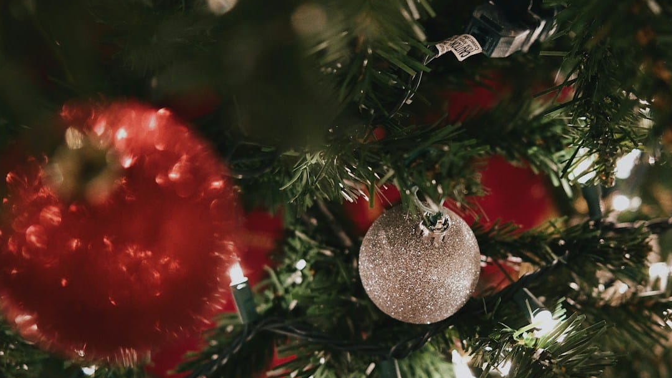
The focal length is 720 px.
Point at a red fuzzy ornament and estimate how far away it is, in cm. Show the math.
Location: (113, 236)
Opposite edges: (24, 335), (199, 138)
Size in pixels = √((199 − 24)² + (335 − 138)²) = 264 px
Physical size ≈ 10.2 cm
Depth = focal length × physical size ÷ size in pixels = 720 × 10.2 ÷ 264 = 27.8 cm
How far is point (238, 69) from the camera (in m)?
0.177
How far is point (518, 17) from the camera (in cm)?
34.1
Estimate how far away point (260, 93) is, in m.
0.178
